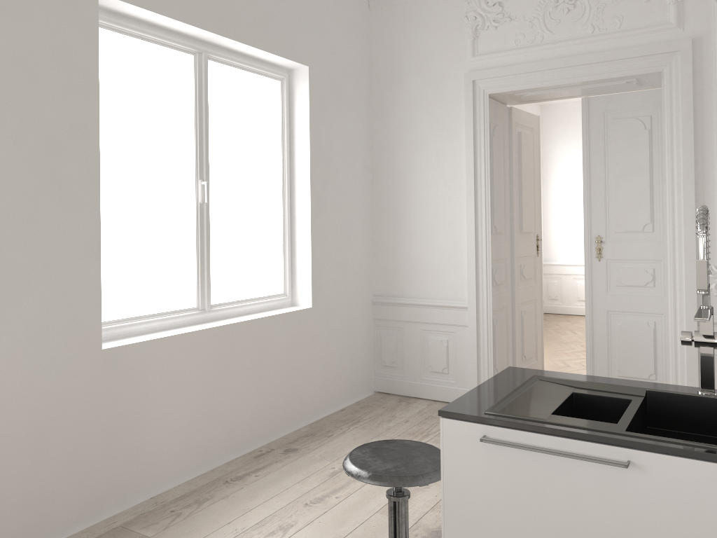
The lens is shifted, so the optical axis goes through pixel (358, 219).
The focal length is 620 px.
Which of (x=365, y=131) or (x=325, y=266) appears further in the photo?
(x=365, y=131)

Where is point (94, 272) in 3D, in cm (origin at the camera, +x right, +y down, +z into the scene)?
(-129, 26, 303)

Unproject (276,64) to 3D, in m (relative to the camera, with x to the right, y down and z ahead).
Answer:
(-0.60, -1.12, 4.49)

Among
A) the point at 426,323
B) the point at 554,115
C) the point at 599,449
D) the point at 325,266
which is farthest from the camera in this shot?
the point at 554,115

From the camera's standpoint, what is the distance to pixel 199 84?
387cm

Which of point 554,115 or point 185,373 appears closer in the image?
point 185,373

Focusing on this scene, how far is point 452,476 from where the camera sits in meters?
1.75

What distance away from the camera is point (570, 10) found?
4.43 m

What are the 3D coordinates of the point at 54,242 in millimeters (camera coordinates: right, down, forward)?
(-1403, 108, 2861)

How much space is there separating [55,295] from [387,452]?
1690mm

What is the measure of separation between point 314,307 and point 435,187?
138cm

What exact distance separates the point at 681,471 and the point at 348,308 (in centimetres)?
361

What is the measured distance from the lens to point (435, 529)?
2881mm

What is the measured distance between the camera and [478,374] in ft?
15.7

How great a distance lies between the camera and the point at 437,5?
4.98 m

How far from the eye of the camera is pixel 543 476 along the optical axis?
5.30 ft

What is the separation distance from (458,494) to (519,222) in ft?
12.7

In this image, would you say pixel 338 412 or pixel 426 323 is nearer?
pixel 338 412

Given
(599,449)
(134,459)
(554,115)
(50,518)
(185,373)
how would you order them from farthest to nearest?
(554,115) > (185,373) > (134,459) > (50,518) > (599,449)

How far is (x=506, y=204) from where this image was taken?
5184 mm

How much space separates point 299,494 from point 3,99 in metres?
2.40

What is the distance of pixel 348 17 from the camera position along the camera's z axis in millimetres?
5025

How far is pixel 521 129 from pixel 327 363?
8.57 feet
